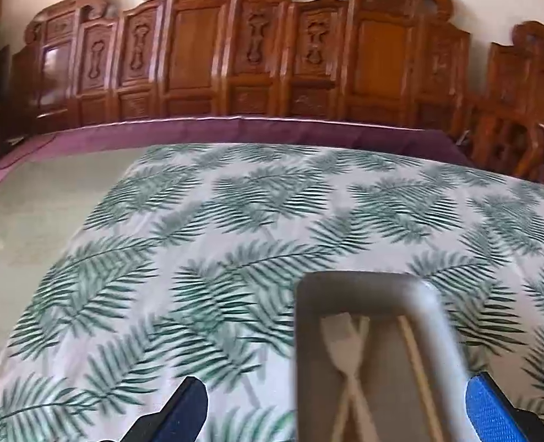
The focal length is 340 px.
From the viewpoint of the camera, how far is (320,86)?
3.932ft

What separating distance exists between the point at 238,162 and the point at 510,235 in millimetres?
467

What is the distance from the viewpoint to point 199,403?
0.331ft

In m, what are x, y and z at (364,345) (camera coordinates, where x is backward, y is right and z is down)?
(-0.267, 0.078, 0.106)

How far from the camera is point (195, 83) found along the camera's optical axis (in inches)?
48.70

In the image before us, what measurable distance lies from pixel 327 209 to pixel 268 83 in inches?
36.03

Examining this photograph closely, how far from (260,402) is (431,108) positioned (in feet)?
4.17

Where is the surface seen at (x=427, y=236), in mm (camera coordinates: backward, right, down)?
(-412, 203, 17)

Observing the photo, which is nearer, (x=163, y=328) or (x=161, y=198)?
(x=163, y=328)

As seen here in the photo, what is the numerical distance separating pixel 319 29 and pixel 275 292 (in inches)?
44.90

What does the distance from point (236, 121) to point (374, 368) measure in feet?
3.38

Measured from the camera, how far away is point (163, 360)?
0.26 metres

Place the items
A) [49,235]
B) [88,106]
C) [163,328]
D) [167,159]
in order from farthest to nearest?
[88,106] → [167,159] → [49,235] → [163,328]

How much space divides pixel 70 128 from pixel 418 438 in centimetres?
166.3

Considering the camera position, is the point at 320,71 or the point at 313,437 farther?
the point at 320,71

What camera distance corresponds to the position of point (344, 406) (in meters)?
0.22

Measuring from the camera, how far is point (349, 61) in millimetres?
1154

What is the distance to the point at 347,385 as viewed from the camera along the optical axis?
0.775 ft

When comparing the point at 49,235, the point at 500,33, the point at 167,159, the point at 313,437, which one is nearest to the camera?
the point at 313,437

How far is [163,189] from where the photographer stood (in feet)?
1.68

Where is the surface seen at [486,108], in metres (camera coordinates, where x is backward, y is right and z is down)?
(-0.912, 0.670, -0.409)

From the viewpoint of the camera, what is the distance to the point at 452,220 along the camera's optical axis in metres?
0.45

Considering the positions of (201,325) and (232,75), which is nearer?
(201,325)
